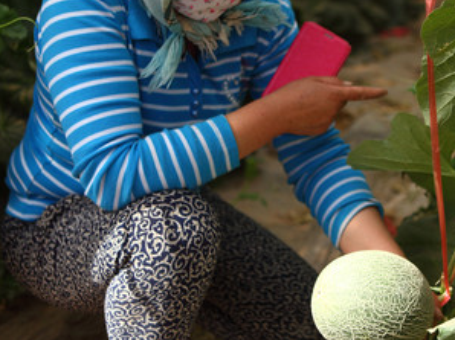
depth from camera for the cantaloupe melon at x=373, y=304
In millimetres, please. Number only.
1779
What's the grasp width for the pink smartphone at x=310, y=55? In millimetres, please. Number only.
74
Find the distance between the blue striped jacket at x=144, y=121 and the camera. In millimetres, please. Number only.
2064
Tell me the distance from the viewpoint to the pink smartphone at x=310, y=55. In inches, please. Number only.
82.7
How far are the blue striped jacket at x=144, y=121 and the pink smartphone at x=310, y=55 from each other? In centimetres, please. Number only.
26.3
